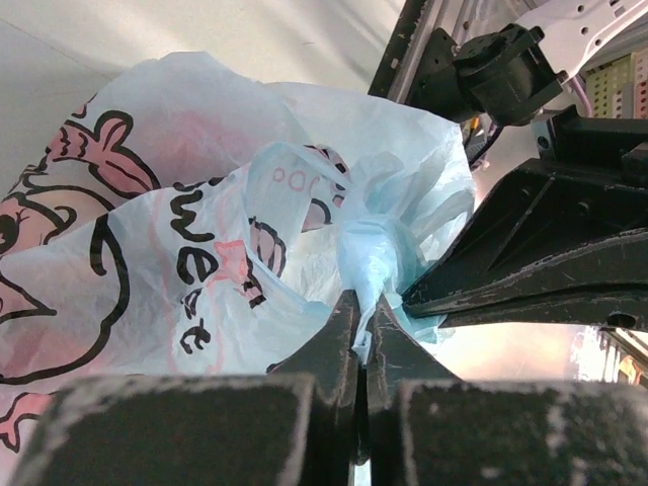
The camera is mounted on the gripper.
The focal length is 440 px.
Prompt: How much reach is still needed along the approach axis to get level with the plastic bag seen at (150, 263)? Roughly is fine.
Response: ~3 centimeters.

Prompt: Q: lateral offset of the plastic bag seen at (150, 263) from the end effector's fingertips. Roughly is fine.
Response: Left: 9 centimeters.

